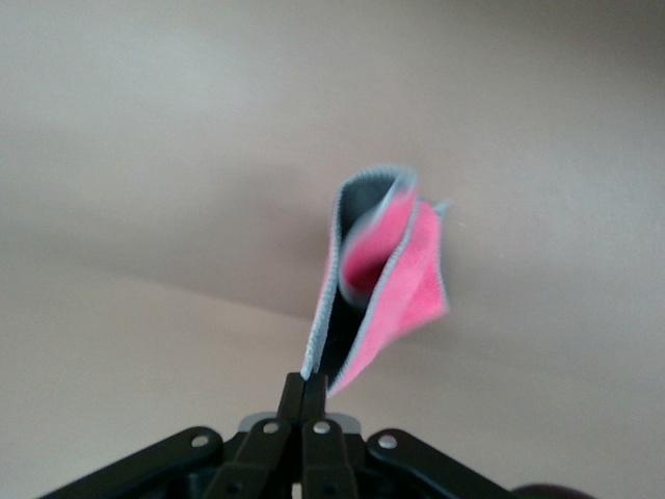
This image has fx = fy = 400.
Q: What's the straight distance from the surface at column 629, row 435 over to the surface at column 213, row 185? Answer in millimetres. Leave out the unit.
A: 490
Q: What's the straight distance from the surface at column 595, row 177 over to the surface at column 473, row 429? Answer in millimetres. Leave out the unit.
A: 273
Q: What's the straight distance from the surface at column 90, row 221 over to the surface at column 467, row 306? Answer in millimetres. Leave out the unit.
A: 357
Q: Distance of the surface at column 213, row 185 from the lens? Answer in millimetres. Leave out the unit.
A: 356
Q: I'd like the distance from the camera to the surface at column 133, row 250. Answer in millimetres. Leave out the unit.
A: 365
Q: Depth of the surface at column 473, row 429 from the viewer? Answer in millimetres. Leave out the unit.
A: 411
